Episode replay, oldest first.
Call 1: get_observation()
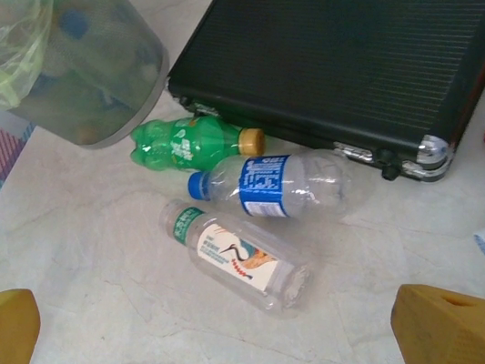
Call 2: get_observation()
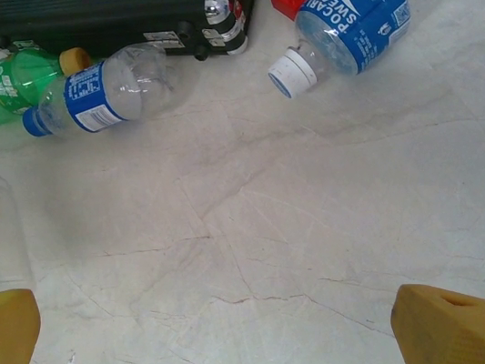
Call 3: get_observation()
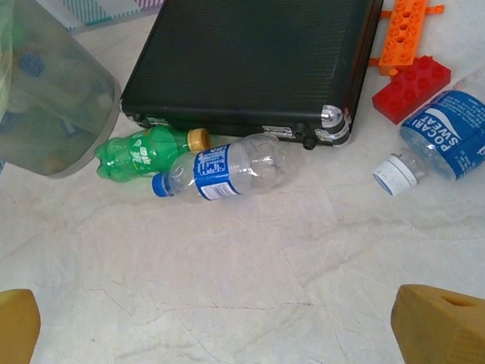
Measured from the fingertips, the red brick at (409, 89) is 33 centimeters away.
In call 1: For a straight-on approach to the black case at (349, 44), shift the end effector 12 centimeters right and 4 centimeters up.
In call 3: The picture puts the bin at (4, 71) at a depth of 41 centimeters.
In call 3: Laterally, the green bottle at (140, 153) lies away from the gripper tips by 9 centimeters left.
